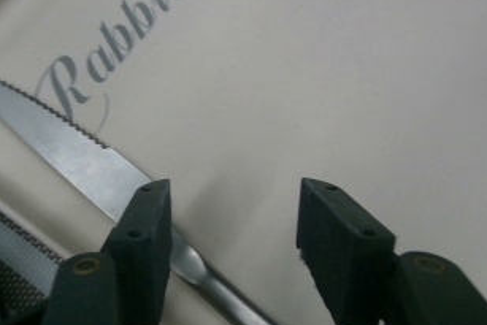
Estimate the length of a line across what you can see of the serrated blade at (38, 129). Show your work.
Actual span ≈ 1.6 cm
Edge pixels: (27, 144), (54, 111)
Span in the image = √((54 - 27)² + (144 - 111)²) = 43 px
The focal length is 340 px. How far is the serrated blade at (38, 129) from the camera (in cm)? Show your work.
Depth = focal length · actual span / span in the image = 340 · 1.6 / 43 = 12.7 cm
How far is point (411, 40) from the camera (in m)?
0.154
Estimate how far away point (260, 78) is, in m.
0.146
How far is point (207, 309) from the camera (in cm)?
13.1
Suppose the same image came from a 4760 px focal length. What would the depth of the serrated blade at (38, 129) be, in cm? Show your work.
Depth = focal length · actual span / span in the image = 4760 · 1.6 / 43 = 177.1 cm
